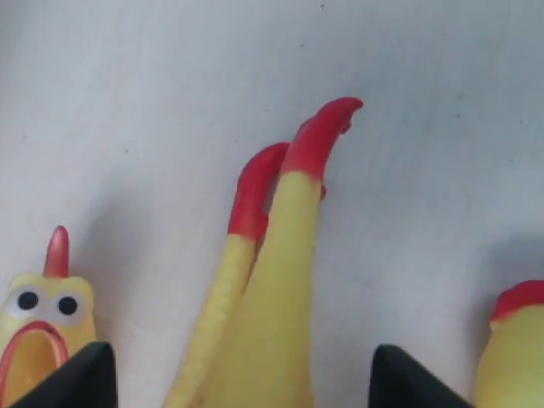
- jaw tips to the small rubber chicken seen at (45, 323) forward along the gripper's pointing direction: 33 mm.
- the small rubber chicken seen at (45, 323) lateral offset from the fingertips: 56 mm left.
